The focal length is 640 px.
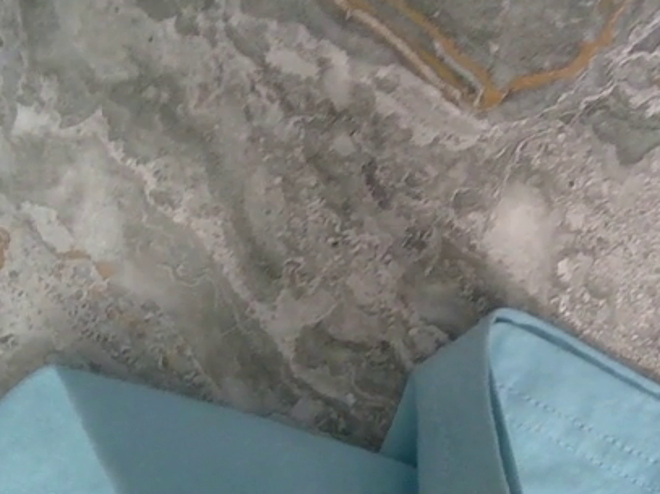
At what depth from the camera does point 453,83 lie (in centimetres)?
13.3

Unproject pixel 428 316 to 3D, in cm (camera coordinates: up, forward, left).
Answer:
(-1.6, 14.1, -2.2)

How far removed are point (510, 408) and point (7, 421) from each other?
108 mm

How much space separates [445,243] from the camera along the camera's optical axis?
138 mm

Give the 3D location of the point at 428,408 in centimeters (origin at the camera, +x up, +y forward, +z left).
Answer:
(-3.5, 13.2, -2.1)

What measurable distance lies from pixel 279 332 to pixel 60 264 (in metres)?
0.047

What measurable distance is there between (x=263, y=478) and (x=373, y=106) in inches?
3.19

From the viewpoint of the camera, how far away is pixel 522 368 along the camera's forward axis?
140 millimetres

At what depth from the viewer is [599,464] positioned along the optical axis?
0.142 metres

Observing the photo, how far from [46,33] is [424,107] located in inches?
2.95

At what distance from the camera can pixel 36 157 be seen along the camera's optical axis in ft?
0.441

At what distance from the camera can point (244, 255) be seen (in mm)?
138

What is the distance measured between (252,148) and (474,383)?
0.066 meters

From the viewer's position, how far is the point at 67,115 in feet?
0.437

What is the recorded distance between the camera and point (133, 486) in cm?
13.4

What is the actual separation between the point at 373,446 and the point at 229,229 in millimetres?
59

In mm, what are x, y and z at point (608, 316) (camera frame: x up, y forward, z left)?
(-16, 141, -65)

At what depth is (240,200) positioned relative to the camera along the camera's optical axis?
0.136 meters
